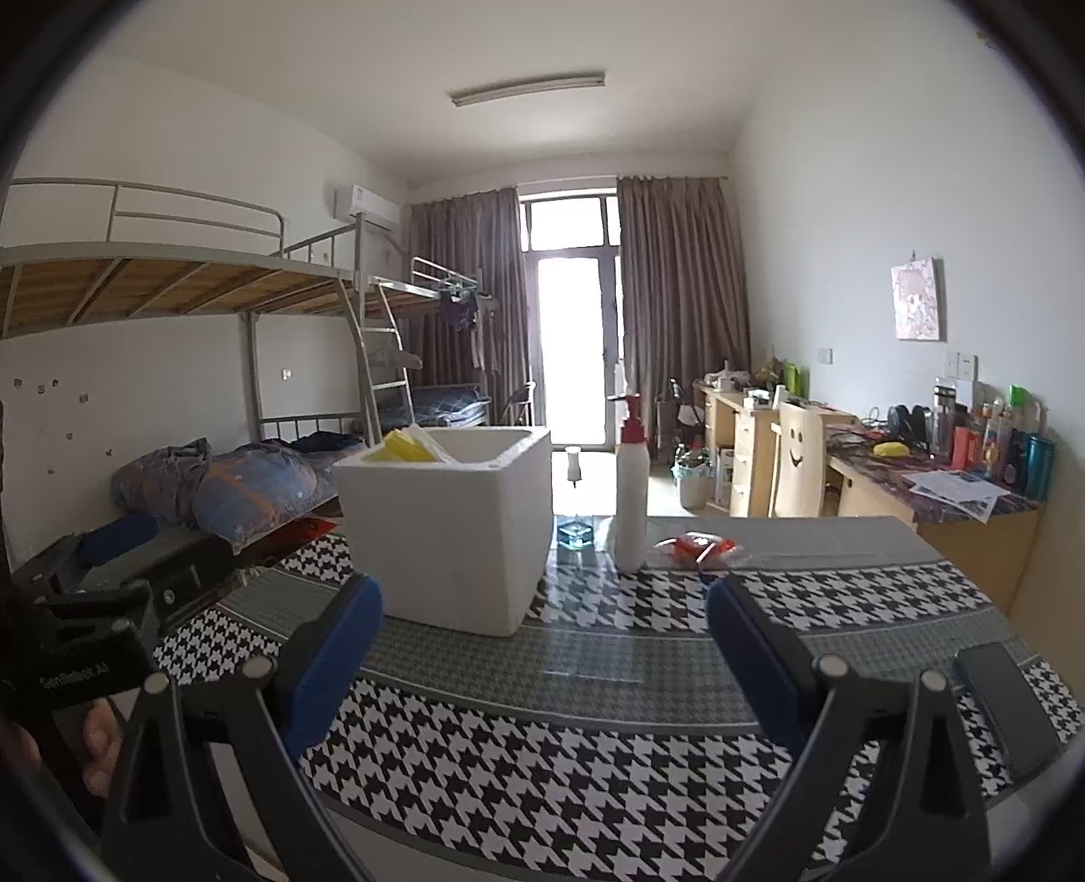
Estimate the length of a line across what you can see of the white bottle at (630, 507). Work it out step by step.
Physical size ~ 19.3 cm
Edge pixels: (630, 395), (631, 572)
Size in pixels = sqrt((631 - 630)**2 + (572 - 395)**2) = 177 px
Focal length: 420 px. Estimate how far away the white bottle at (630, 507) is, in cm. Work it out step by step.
Distance = focal length * physical size / size in pixels = 420 * 19.3 / 177 = 45.8 cm
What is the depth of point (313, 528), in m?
1.745
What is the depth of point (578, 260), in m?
3.637
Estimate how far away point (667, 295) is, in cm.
337.7
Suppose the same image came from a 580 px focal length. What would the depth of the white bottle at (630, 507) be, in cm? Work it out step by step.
Distance = focal length * physical size / size in pixels = 580 * 19.3 / 177 = 63.2 cm
